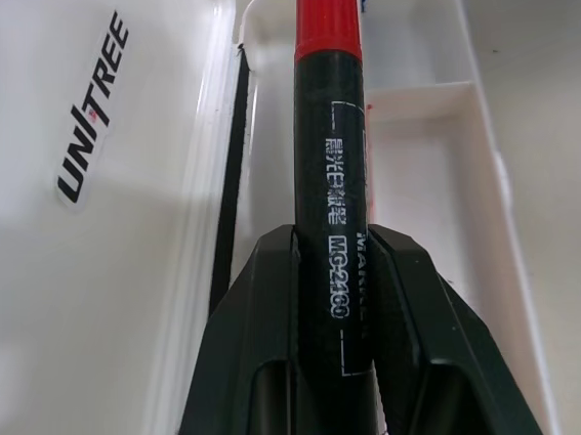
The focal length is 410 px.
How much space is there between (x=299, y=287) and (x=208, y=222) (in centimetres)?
5.2

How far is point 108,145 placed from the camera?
10.1 cm

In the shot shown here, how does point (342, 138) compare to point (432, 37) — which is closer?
point (342, 138)

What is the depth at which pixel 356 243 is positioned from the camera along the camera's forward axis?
3.39 inches

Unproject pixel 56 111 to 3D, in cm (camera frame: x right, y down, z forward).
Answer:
(-5.1, -2.3, 8.9)

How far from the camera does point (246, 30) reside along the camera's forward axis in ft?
0.538

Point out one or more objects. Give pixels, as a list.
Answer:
- open pencil case (98, 219)

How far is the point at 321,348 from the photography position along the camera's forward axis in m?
0.081

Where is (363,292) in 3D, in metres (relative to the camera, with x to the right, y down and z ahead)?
(0.015, 0.016, 0.084)

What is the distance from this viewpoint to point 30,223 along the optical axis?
0.081 metres

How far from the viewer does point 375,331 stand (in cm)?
8.1

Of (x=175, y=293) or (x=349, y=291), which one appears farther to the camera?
(x=175, y=293)

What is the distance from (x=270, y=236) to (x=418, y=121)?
80mm

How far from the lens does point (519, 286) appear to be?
4.12 inches

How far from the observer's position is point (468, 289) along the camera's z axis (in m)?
0.116

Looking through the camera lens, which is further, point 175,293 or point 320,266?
point 175,293

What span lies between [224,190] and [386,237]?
7.1cm
